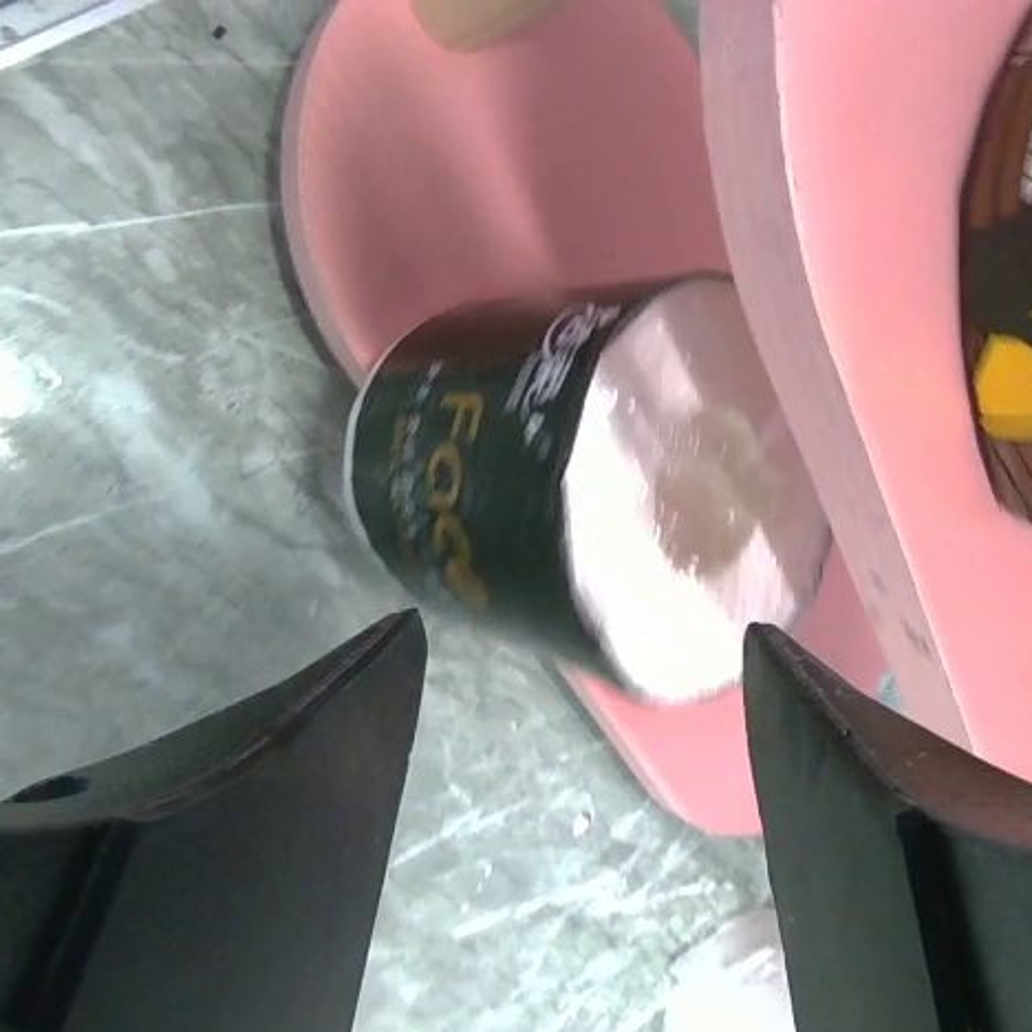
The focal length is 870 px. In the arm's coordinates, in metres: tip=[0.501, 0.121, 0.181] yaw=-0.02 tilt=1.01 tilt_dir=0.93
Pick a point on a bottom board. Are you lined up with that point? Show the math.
Bottom board: pixel (431, 155)
Going straight down, the gripper lands at: (246, 539)
Gap right in the picture ≈ 0.045 m
Gap up in the picture ≈ 0.116 m
Picture right, in the arm's axes = (cos(yaw), sin(yaw)) = (cos(-0.02), sin(-0.02)) = (1.000, -0.020)
Picture up, in the arm's axes = (-sin(yaw), cos(yaw)) = (0.020, 1.000)
Move = gap right × picture right + gap up × picture up = 0.045 × (1.000, -0.020) + 0.116 × (0.020, 1.000) = (0.047, 0.115) m
New position = tip + move = (0.501, 0.121) + (0.047, 0.115) = (0.548, 0.236) m
Length of the move = √(0.047² + 0.115²) = 0.124 m
Lined up (within 0.02 m)? 0.124 ≥ 0.02, so no
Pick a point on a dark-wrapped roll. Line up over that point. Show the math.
Dark-wrapped roll: pixel (574, 519)
Going straight down, the gripper lands at: (246, 539)
Gap right in the picture ≈ 0.020 m
Gap up in the picture ≈ 0.017 m
Picture right, in the arm's axes = (cos(yaw), sin(yaw)) = (cos(-0.02), sin(-0.02)) = (1.000, -0.020)
Picture up, in the arm's axes = (-sin(yaw), cos(yaw)) = (0.020, 1.000)
Move = gap right × picture right + gap up × picture up = 0.020 × (1.000, -0.020) + 0.017 × (0.020, 1.000) = (0.020, 0.017) m
New position = tip + move = (0.501, 0.121) + (0.020, 0.017) = (0.521, 0.138) m
Length of the move = √(0.020² + 0.017²) = 0.026 m
Lined up already (within 0.02 m)? 0.026 ≥ 0.02, so no
